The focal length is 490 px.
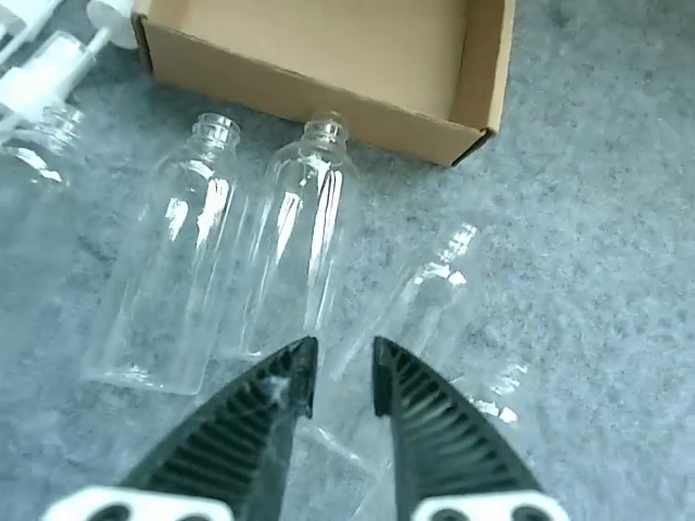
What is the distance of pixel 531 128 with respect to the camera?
26.8cm

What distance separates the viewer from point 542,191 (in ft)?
0.854

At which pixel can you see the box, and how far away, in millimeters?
[326,54], 243 millimeters

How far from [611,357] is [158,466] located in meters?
0.234

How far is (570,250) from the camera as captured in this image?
25.7 cm

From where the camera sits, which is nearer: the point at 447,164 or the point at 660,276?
the point at 447,164

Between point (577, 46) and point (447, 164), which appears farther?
point (577, 46)

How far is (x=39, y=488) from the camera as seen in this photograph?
17.9 cm

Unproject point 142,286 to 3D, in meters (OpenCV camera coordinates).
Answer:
(-0.089, 0.010, 0.201)

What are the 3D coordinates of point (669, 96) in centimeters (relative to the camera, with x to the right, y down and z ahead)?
(19.1, -10.2, 30.2)

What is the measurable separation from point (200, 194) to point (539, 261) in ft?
0.551

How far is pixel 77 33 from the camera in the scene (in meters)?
0.215

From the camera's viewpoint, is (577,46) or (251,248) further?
(577,46)

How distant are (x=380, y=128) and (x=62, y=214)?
14.0cm

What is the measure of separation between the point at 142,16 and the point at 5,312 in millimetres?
123

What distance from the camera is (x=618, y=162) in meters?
0.278

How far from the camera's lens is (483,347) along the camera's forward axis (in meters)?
0.233

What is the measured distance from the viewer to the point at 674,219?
0.918ft
